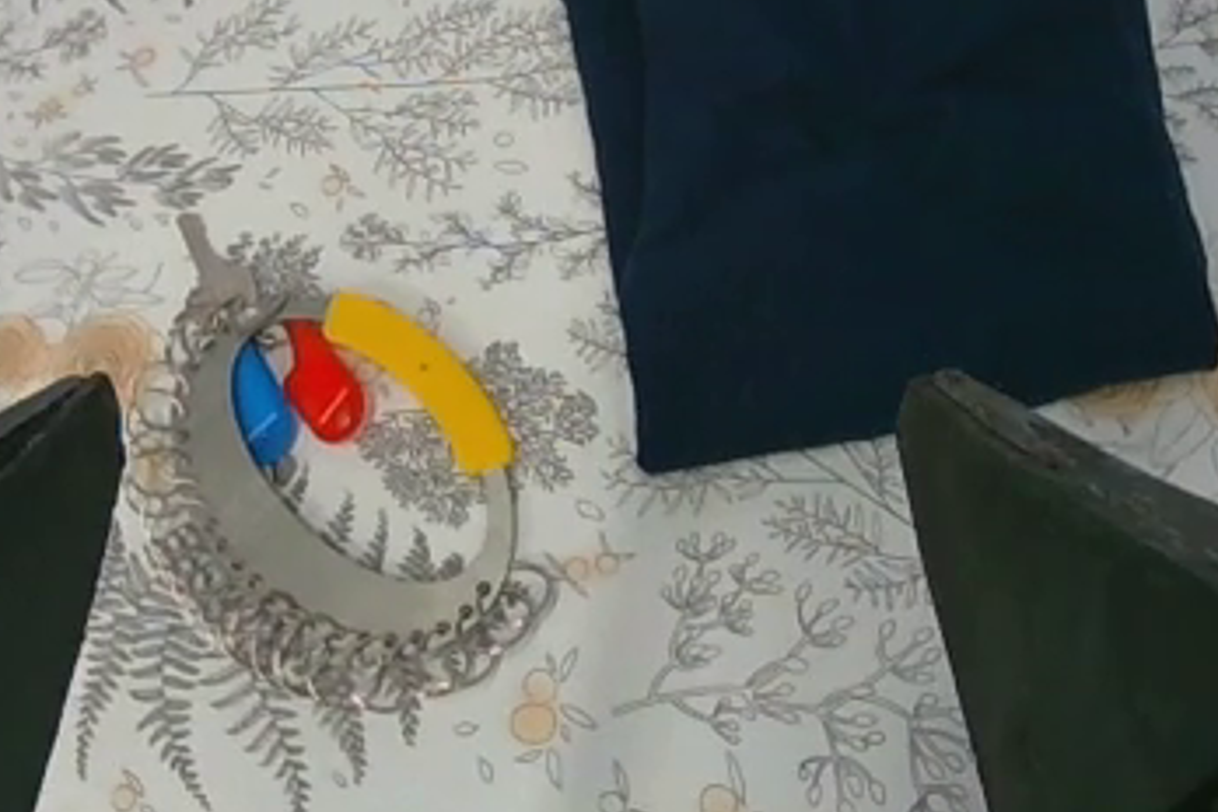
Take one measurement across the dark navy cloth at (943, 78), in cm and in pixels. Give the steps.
Actual size ≈ 16.3 cm
Endpoints: (596, 140), (1148, 43)
Apparent size = √((1148 - 596)² + (140 - 43)²) = 560 px
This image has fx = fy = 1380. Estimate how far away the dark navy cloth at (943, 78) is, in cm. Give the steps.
Depth = focal length · actual size / apparent size = 1380 · 16.3 / 560 = 40.2 cm
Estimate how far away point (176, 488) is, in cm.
43.6
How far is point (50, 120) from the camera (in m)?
0.524
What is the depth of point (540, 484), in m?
0.406
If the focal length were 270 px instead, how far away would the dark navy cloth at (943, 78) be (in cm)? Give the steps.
Depth = focal length · actual size / apparent size = 270 · 16.3 / 560 = 7.9 cm
